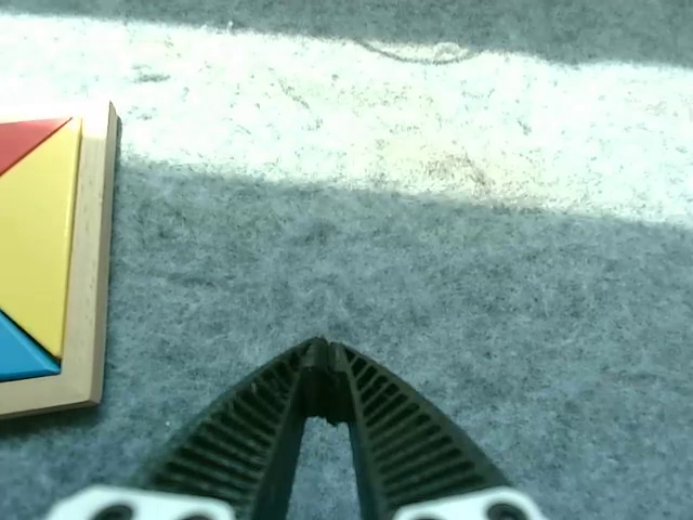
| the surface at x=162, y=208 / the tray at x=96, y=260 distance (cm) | 3.1 |
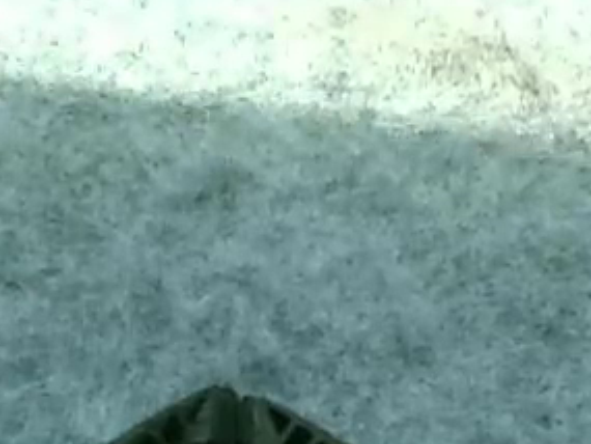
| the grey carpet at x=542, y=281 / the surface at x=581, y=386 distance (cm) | 2.1 |
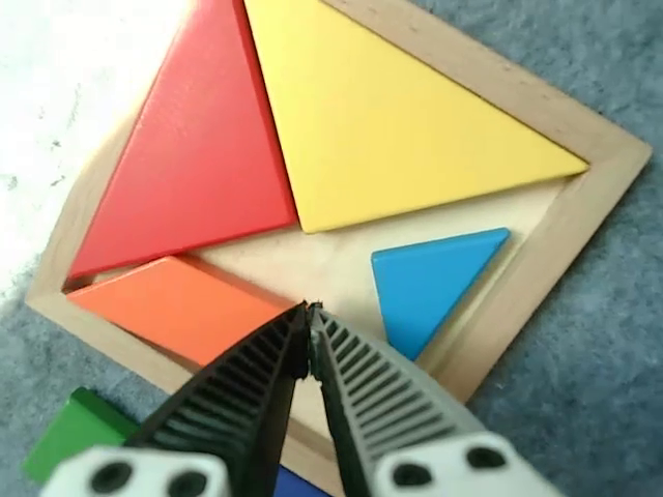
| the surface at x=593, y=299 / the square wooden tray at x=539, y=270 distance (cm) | 2.0 |
